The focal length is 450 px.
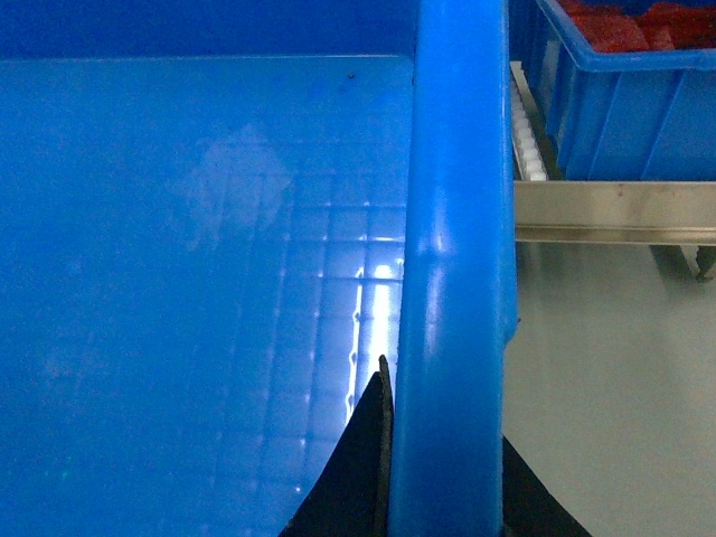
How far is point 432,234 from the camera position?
0.07 metres

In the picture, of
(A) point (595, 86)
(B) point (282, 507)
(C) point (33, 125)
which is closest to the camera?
(B) point (282, 507)

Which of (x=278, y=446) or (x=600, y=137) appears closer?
(x=278, y=446)

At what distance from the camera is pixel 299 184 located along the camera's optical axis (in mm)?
259

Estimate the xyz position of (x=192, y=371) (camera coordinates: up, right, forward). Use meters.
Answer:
(-0.049, -0.089, 0.230)

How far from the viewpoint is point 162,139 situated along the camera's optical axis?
0.28m

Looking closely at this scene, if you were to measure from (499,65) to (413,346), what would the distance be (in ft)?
0.17

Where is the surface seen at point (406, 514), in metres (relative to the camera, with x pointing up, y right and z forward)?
(-0.033, 0.006, 0.062)

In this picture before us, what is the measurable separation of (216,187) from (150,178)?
0.04m

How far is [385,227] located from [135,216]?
147mm

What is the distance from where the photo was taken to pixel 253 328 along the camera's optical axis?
23.4 cm

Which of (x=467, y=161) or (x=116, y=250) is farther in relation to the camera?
(x=116, y=250)

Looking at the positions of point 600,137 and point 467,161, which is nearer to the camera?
point 467,161

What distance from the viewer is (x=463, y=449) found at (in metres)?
0.06

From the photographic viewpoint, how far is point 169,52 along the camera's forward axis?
0.29 m

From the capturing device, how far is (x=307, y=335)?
229 millimetres

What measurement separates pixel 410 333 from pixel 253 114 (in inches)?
9.72

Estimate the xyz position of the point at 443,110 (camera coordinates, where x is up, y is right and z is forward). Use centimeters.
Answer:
(2.9, 1.4, 7.8)

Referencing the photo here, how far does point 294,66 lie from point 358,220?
118 mm

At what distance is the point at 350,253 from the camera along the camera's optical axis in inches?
9.47

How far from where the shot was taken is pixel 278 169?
0.26 metres

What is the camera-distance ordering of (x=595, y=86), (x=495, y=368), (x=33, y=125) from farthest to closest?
1. (x=595, y=86)
2. (x=33, y=125)
3. (x=495, y=368)

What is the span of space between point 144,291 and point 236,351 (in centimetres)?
6.6
